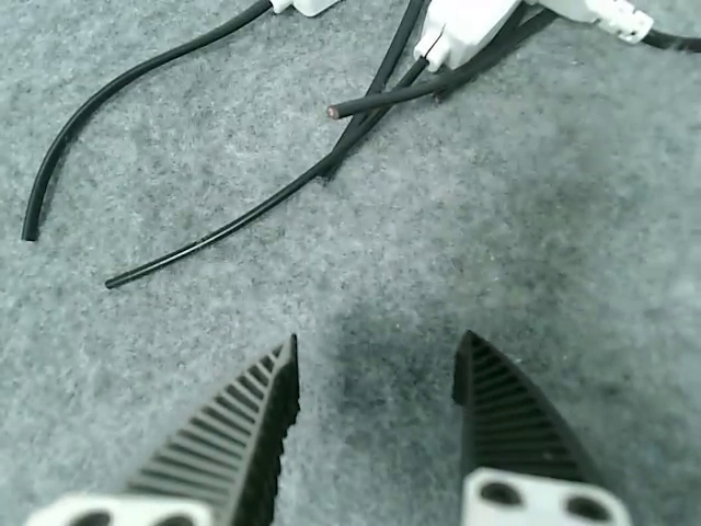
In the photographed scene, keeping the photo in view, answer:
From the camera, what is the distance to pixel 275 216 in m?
0.141

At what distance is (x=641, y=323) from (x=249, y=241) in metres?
0.103

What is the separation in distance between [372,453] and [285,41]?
12.1 cm

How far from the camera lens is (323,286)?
13.4 centimetres

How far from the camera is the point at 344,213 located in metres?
0.138

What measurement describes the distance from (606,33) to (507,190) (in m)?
0.054

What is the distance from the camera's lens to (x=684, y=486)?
11.4 cm

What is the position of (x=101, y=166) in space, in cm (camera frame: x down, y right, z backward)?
(-2.8, -7.2, -15.1)

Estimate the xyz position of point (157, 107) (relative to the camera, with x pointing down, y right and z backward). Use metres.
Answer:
(-0.046, -0.056, -0.153)

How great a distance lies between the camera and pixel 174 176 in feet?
0.483

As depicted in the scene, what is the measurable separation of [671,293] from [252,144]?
11.9 centimetres

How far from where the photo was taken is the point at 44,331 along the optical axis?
141 mm

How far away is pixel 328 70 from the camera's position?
149 millimetres

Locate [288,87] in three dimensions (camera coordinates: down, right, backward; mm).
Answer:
(-52, -15, -150)

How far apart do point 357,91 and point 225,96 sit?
40 millimetres

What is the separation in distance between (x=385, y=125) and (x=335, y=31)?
0.036m

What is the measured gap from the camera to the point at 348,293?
133mm

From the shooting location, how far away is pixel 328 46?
0.151 m
